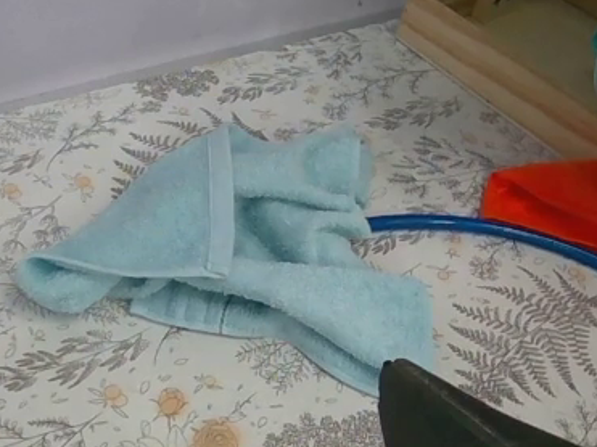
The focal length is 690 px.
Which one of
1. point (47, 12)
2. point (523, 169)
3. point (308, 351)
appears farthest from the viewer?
point (523, 169)

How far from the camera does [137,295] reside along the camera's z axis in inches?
18.30

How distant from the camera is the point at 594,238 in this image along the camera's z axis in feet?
1.923

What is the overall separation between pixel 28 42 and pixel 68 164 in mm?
119

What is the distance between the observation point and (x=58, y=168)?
55.2 centimetres

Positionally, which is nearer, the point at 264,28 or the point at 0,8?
the point at 0,8

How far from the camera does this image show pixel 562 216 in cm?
60.0

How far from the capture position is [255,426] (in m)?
0.431

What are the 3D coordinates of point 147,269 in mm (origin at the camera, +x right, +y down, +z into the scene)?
(-99, 30, 443)

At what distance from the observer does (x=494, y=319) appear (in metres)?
0.526

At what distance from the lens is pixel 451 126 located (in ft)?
2.202

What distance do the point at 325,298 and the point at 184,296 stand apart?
0.322ft

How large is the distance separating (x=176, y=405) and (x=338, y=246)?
0.162 m

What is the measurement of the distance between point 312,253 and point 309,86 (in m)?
0.240

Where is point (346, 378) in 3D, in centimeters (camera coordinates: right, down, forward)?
(3.1, 10.3, 46.2)

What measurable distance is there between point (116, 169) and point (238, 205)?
0.121 metres

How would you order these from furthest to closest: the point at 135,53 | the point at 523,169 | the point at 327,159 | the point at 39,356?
the point at 135,53 > the point at 523,169 > the point at 327,159 > the point at 39,356

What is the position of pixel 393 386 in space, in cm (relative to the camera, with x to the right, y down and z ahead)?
(1.9, 3.3, 14.3)

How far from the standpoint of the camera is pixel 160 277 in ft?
1.454

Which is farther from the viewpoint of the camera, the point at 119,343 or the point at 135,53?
the point at 135,53

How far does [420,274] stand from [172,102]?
0.270 meters

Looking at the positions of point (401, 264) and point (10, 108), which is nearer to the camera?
point (401, 264)

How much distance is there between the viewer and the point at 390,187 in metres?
0.604
